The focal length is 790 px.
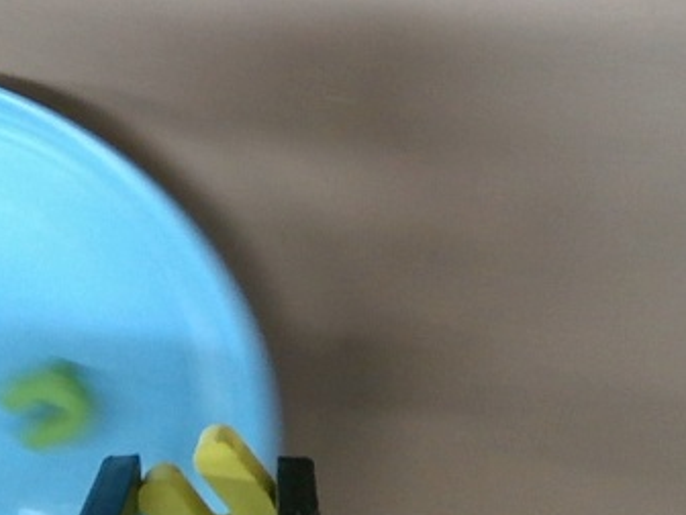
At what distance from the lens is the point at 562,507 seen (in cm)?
25.3

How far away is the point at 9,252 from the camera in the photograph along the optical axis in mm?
215

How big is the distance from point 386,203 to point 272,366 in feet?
0.196

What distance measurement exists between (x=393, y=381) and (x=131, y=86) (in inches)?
4.42

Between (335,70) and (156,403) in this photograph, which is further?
(156,403)

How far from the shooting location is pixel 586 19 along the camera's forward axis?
20.0 cm

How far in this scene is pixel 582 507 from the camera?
0.254m

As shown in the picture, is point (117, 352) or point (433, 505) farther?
point (433, 505)

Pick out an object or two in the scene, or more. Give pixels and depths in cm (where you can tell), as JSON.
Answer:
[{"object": "green arch", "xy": [47, 399], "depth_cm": 22.8}, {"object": "yellow arch letter", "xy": [207, 497]}]

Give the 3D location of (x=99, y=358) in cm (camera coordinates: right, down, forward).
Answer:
(-7.1, 2.9, 22.6)

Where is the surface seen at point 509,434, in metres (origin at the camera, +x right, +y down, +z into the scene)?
(0.048, 0.052, 0.244)

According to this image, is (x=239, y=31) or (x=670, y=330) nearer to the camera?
(x=239, y=31)

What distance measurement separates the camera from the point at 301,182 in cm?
21.5

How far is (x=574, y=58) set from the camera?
204mm

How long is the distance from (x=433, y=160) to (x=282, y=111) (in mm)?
42

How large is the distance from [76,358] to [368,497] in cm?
9.9

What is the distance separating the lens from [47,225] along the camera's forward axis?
211 mm

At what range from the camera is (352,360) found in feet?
0.770
